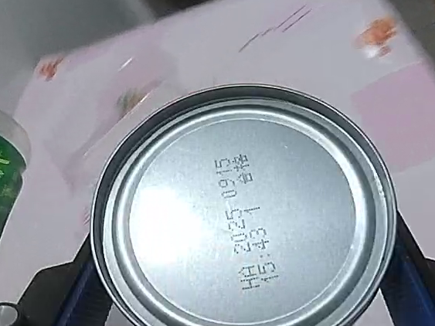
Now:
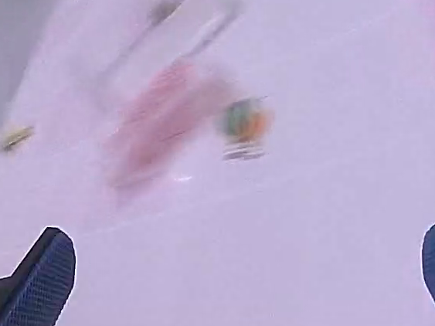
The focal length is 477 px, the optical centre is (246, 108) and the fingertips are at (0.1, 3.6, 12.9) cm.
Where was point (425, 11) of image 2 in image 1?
[355, 101]
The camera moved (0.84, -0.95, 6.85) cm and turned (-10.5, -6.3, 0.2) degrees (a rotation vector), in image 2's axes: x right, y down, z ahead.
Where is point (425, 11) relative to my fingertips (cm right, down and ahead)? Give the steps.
In image 1: (355, 101)
Lens distortion: too large to triangulate
Depth ≈ 28.1 cm
Right of the camera ≈ 11.3 cm
Down from the camera ≈ -6.1 cm
From the fingertips = (right, down, depth) - fingertips = (11.3, -6.1, 28.1) - (0.1, 3.6, 12.9) = (11.2, -9.7, 15.2) cm
Would the fingertips close on that exact spot? no
